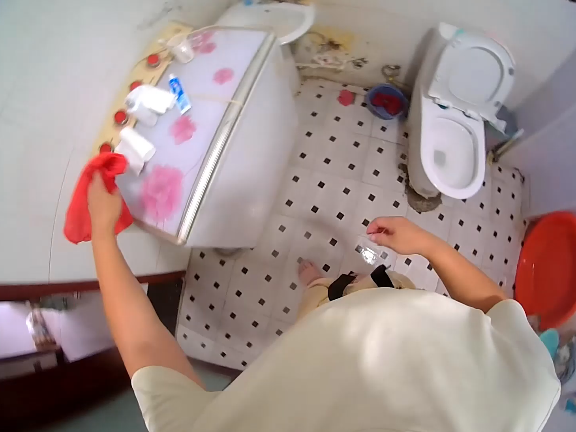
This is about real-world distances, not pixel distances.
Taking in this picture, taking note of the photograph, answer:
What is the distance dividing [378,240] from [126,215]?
62.0cm

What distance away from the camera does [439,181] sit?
0.96 m

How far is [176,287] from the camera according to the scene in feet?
4.65

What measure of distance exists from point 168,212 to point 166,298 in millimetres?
1108

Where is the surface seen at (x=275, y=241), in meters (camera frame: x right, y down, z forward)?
(-0.069, 0.142, 1.369)

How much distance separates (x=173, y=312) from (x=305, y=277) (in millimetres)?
928

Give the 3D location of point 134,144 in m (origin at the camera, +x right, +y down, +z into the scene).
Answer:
(-0.466, -0.218, 0.611)

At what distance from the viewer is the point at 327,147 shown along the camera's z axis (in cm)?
138.3

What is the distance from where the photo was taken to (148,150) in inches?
24.20

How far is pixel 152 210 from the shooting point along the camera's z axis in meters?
0.61

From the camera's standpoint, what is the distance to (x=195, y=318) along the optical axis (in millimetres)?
1383

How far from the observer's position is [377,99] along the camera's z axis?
4.309 ft

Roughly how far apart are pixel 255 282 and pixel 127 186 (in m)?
0.92

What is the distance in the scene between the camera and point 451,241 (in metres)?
1.16

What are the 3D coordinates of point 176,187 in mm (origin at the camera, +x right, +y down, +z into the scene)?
(-306, -77, 613)

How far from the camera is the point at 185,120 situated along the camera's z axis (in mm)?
623

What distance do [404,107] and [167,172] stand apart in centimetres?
135.0
